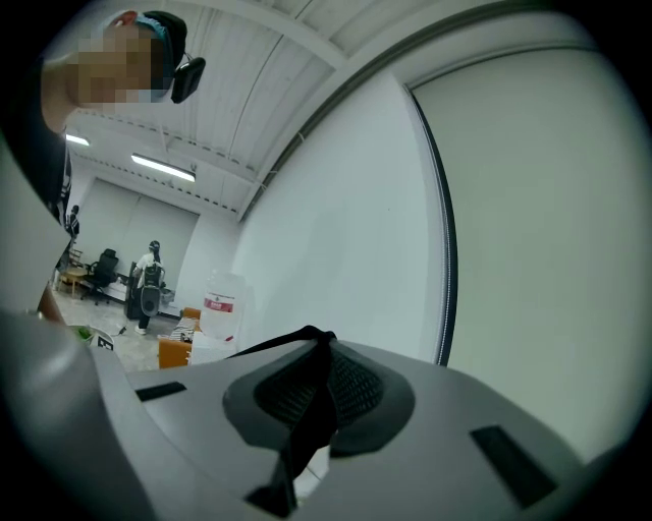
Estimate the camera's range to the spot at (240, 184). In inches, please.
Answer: Looks like 93.6 inches.
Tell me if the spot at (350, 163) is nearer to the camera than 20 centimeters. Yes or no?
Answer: No.
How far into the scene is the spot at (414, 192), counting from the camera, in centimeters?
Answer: It's about 25.8 centimeters away.
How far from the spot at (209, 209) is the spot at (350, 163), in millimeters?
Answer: Approximately 4059 millimeters.
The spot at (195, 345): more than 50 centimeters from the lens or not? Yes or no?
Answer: Yes.
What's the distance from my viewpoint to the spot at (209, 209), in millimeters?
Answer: It's roughly 3105 millimeters from the lens.
